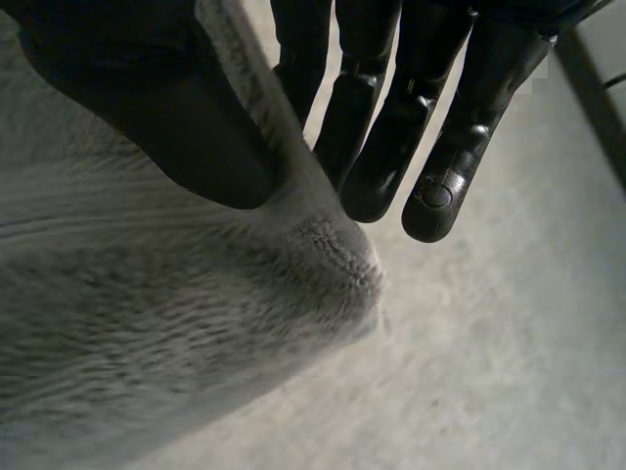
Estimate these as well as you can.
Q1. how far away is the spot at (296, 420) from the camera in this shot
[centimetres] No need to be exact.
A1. Approx. 57 centimetres.

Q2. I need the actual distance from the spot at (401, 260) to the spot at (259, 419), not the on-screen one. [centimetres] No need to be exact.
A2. Approx. 36 centimetres.

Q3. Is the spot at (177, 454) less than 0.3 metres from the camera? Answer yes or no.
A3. No.

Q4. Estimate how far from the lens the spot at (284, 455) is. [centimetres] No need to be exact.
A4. Approx. 56 centimetres.

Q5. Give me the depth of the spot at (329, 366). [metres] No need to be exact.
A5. Approx. 0.61 metres.

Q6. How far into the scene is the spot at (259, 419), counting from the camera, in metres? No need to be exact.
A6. Approx. 0.55 metres.

